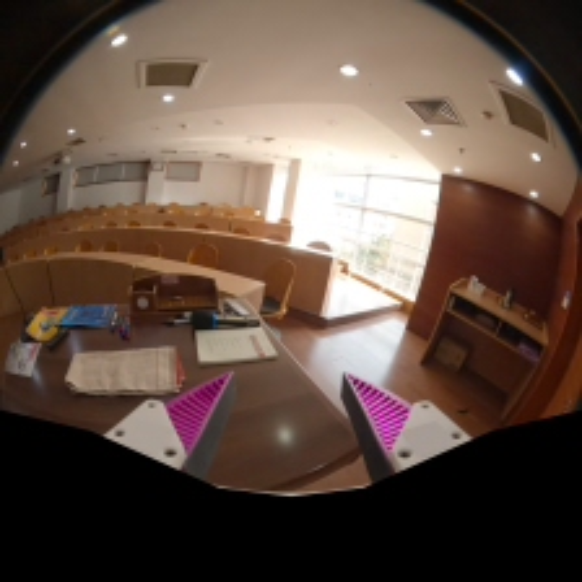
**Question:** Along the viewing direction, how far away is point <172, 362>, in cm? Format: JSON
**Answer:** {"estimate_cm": 57.6}

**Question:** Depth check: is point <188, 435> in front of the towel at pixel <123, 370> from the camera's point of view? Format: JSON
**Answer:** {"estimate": true}

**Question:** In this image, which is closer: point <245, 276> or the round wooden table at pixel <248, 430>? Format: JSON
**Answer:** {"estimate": "round wooden table at pixel <248, 430>"}

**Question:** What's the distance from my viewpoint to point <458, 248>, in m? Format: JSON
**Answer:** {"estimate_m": 2.595}

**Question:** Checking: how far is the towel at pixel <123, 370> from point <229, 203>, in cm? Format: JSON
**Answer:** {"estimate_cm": 749.1}

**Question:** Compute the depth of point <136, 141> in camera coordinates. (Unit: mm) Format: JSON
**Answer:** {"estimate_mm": 2736}

